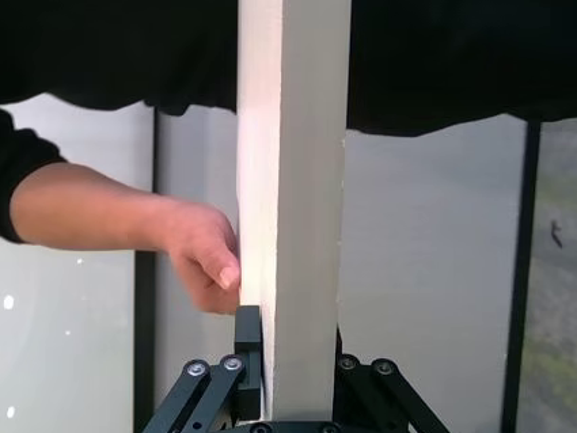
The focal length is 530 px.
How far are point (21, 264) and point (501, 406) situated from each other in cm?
135.7

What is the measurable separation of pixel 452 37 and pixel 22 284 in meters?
1.178

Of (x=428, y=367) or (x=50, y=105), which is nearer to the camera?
(x=50, y=105)

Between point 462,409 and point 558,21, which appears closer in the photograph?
point 558,21

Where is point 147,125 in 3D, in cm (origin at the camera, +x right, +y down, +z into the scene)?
(-34.6, -22.2, 127.2)

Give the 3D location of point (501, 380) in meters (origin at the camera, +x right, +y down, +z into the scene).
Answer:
(0.590, 0.455, 1.547)

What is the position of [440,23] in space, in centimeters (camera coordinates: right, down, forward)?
(16.7, -21.3, 58.7)

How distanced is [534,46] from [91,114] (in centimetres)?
99.3

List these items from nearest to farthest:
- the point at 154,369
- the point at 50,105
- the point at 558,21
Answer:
1. the point at 558,21
2. the point at 50,105
3. the point at 154,369

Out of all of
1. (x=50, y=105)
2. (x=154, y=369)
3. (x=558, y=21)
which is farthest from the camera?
(x=154, y=369)

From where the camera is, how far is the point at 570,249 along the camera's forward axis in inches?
51.83

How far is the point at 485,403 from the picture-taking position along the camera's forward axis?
1.550m

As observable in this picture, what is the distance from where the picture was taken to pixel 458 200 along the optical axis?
1444 mm

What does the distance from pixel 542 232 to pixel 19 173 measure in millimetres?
1300

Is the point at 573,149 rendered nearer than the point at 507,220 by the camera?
Yes

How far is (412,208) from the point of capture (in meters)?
1.427

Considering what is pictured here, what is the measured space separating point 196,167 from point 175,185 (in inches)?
2.67

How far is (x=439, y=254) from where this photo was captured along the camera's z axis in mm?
1460

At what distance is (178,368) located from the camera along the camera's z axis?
1399 millimetres

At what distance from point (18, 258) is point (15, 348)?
0.772 feet

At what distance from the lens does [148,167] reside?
4.227 feet

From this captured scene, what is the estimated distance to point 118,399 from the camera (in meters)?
1.396

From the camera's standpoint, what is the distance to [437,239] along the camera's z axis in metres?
1.452
